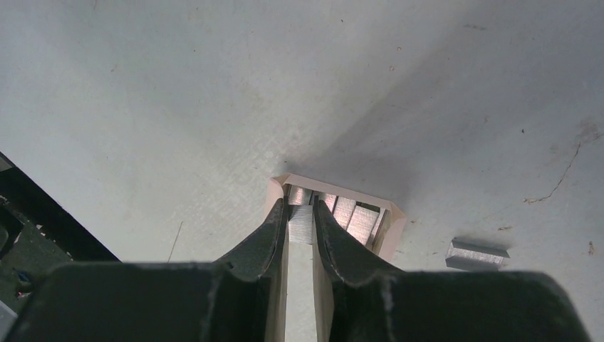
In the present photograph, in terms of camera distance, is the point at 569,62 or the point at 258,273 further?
the point at 569,62

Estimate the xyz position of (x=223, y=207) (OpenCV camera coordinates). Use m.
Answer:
(-0.049, 0.022, 0.184)

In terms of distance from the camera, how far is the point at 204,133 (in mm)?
167

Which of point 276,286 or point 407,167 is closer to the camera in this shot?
point 276,286

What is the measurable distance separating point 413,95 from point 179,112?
4.71 inches

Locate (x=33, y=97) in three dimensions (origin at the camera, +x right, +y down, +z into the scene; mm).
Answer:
(-166, -45, 187)

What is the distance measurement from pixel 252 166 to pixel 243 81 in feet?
0.147

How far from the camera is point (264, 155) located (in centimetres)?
16.3

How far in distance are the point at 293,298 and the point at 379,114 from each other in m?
0.129

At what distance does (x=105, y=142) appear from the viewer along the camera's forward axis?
0.612 ft

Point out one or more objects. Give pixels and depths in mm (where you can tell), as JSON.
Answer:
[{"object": "open stapler", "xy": [335, 203]}, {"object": "loose strip", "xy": [478, 254], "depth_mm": 151}]

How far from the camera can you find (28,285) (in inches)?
10.17

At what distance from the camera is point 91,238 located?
233mm

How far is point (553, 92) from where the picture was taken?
0.121 meters

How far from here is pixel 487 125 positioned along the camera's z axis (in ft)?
0.431

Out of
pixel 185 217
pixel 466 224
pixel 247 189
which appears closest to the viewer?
pixel 466 224

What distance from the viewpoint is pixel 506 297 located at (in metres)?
0.031

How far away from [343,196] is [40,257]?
0.837 feet
